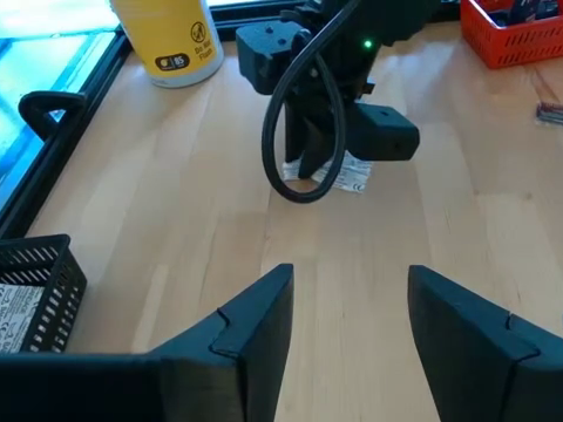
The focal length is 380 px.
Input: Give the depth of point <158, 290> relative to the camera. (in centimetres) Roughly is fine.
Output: ~32 cm
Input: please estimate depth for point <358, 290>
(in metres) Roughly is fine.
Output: ~0.29 m
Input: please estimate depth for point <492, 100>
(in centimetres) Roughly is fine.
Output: ~39 cm
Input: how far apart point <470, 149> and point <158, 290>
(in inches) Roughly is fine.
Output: ~12 in
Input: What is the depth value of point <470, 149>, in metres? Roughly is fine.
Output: ~0.36 m
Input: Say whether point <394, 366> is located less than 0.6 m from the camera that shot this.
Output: yes
